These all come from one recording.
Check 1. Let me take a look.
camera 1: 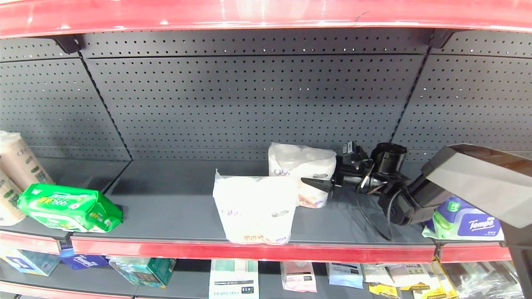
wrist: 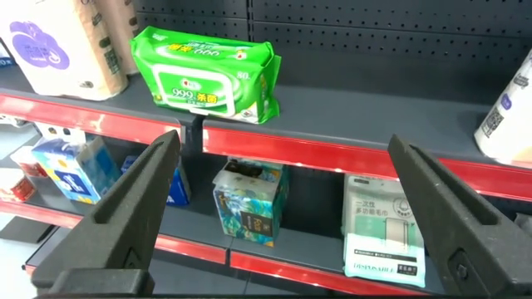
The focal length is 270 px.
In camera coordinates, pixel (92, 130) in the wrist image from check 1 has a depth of 18.3 inches.
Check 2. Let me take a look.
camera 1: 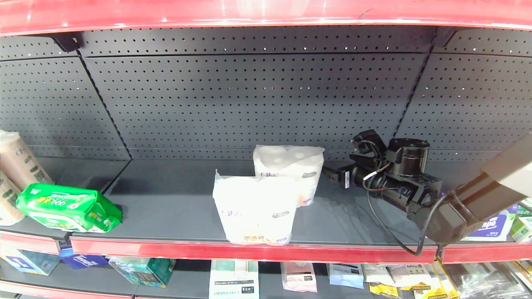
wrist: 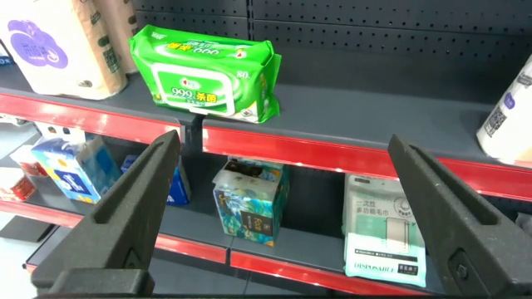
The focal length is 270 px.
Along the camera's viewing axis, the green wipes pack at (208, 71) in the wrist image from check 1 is 13.8 inches out.
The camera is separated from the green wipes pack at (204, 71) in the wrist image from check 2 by 13.7 inches.
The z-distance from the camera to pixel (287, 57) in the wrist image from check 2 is 22.3 inches.
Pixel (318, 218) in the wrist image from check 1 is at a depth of 29.6 inches.
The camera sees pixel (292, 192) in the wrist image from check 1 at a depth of 32.1 inches.
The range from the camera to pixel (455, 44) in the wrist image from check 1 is 20.8 inches.
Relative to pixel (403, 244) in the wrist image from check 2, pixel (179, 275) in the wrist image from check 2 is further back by 10.2 inches.
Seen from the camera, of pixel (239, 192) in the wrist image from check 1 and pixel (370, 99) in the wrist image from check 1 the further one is pixel (239, 192) in the wrist image from check 1.
